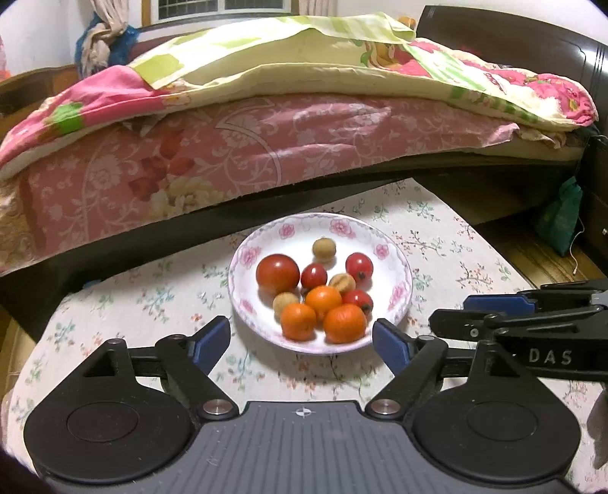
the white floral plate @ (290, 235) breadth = 17.7 cm.
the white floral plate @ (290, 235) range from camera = 33.5 cm.
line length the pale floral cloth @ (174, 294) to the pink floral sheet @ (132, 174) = 14.4 cm.
